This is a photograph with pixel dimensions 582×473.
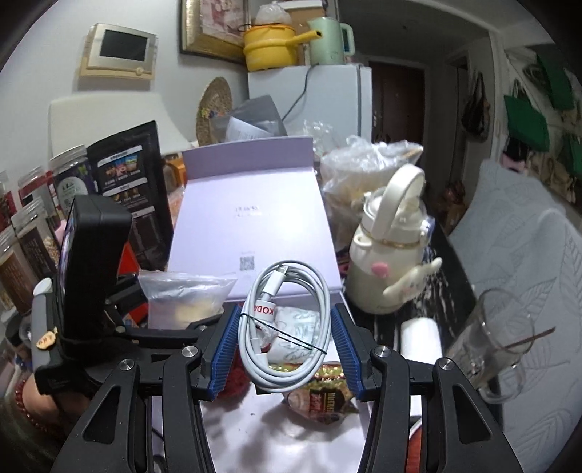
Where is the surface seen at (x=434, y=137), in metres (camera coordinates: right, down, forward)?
(2.171, -1.626, 2.453)

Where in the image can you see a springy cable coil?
[287,328]

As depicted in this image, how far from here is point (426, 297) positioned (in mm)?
304

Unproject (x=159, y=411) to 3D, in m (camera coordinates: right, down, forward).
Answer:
(-0.138, 0.177, 0.165)

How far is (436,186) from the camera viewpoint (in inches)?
102.00

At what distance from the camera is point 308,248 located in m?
0.28

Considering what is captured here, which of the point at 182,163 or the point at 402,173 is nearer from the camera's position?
the point at 402,173

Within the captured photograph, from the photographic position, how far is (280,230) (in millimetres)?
297

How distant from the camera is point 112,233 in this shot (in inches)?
2.95

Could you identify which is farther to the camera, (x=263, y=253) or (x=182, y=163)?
(x=182, y=163)

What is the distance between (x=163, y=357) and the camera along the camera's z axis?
0.11 meters

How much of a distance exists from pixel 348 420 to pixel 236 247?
244 millimetres

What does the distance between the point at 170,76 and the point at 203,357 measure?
753 millimetres

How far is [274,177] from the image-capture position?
351 millimetres

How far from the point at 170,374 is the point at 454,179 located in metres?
3.05

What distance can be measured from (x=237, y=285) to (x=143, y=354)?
0.16m

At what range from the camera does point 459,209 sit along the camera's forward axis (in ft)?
5.29
